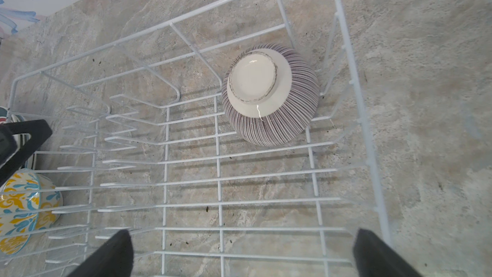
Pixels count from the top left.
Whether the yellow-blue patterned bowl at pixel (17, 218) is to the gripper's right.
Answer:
no
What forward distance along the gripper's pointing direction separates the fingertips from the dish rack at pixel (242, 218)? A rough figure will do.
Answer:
0.14 m.
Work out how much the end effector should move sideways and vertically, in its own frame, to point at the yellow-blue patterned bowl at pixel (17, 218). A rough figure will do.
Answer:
0.34 m left and 0.21 m down.
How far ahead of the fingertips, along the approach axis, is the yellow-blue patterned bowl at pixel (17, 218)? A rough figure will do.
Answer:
Approx. 0.19 m.
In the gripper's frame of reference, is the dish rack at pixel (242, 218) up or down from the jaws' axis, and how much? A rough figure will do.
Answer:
0.15 m down.
